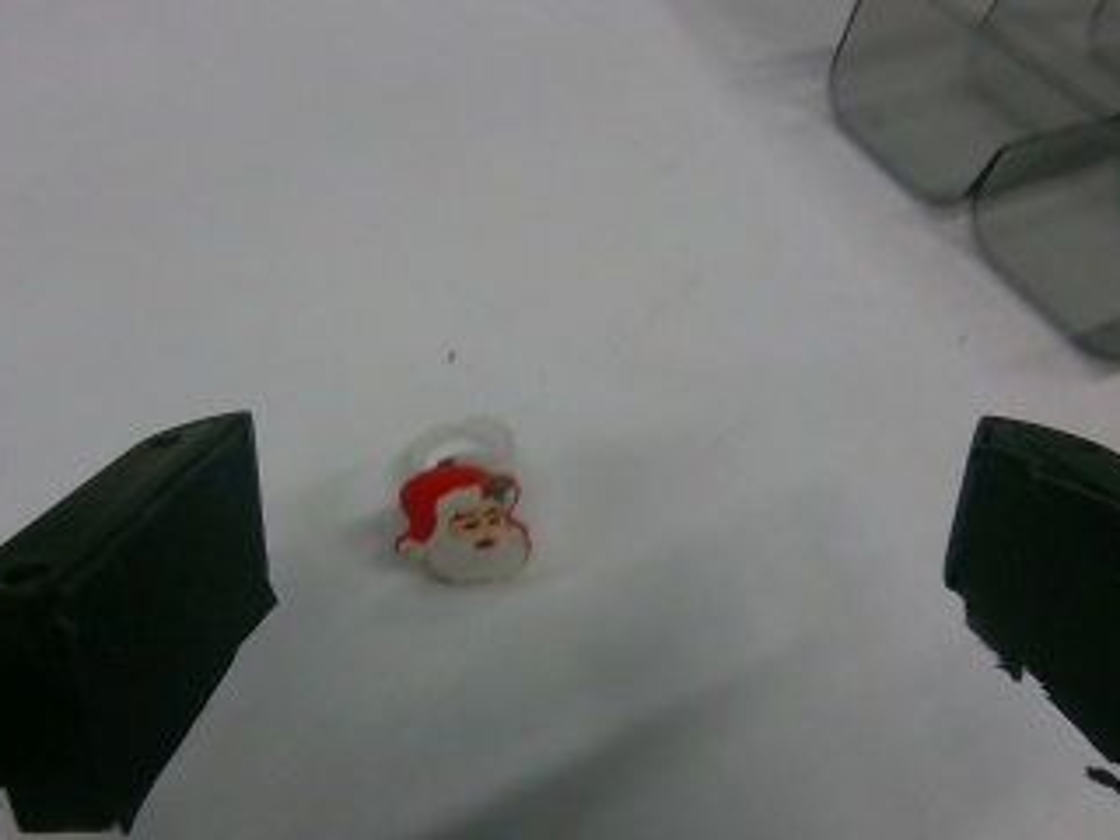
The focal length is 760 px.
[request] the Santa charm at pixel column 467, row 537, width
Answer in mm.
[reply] About 19 millimeters across.
